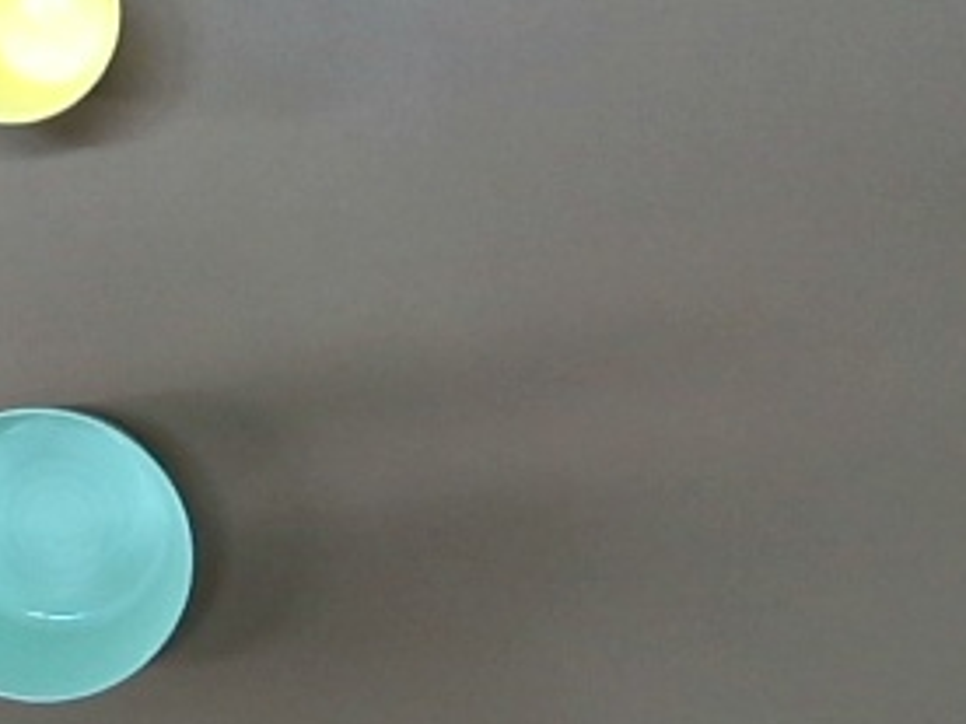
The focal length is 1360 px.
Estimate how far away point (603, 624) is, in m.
0.58
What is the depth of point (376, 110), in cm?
54.9
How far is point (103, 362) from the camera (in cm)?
56.7
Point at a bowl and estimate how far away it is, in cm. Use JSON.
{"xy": [36, 547], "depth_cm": 58.0}
